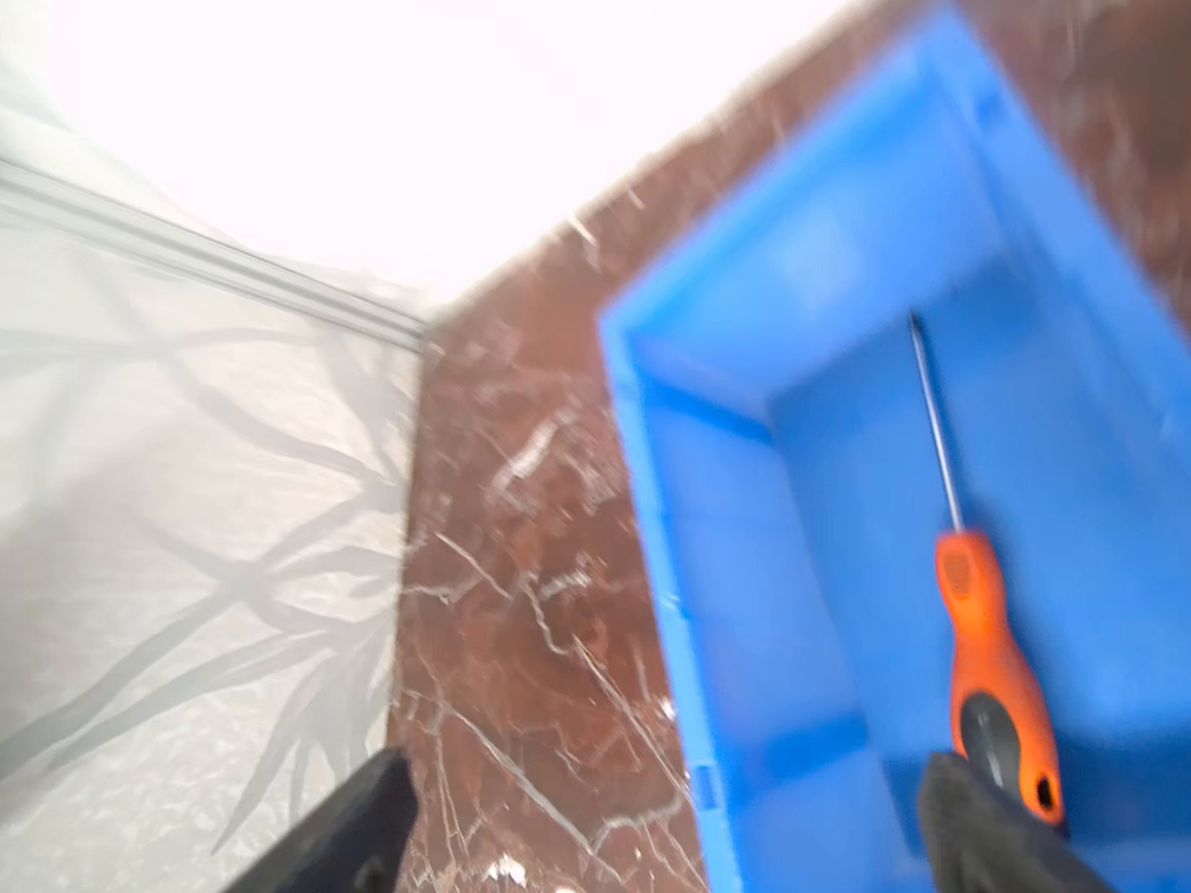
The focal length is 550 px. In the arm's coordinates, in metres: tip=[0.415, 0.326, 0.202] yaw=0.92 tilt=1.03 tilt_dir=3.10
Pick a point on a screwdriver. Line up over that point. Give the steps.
Screwdriver: pixel (1004, 741)
Where the gripper would land: (949, 705)
Error right in the picture ≈ 0.017 m
Error up in the picture ≈ -0.009 m
Picture right, in the arm's axes = (cos(yaw), sin(yaw)) = (cos(0.92), sin(0.92)) = (0.606, 0.796)
Picture up, in the arm's axes = (-sin(yaw), cos(yaw)) = (-0.796, 0.606)
Move = error right · picture right + error up · picture up = 0.017 · (0.606, 0.796) + (-0.009) · (-0.796, 0.606) = (0.017, 0.008) m
Target = tip + move = (0.415, 0.326) + (0.017, 0.008) = (0.432, 0.334) m
Length of the move = √(0.017² + 0.008²) = 0.019 m
Lined up before the move (within 0.02 m)? 0.019 < 0.02, so yes
